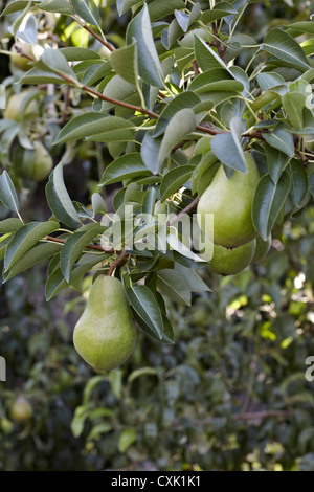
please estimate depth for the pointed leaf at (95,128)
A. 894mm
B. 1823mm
A.
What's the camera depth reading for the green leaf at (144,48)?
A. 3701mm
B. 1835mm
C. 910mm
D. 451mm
C.
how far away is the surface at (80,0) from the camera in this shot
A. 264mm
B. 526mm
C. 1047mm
C.
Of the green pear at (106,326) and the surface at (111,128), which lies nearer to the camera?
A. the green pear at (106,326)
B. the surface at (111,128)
B.
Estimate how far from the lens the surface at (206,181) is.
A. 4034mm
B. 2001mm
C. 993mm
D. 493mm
C.
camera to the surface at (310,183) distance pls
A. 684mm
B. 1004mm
B.
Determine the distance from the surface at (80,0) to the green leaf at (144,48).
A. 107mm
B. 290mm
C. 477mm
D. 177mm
D.
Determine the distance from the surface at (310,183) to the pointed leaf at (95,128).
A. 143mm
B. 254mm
B.
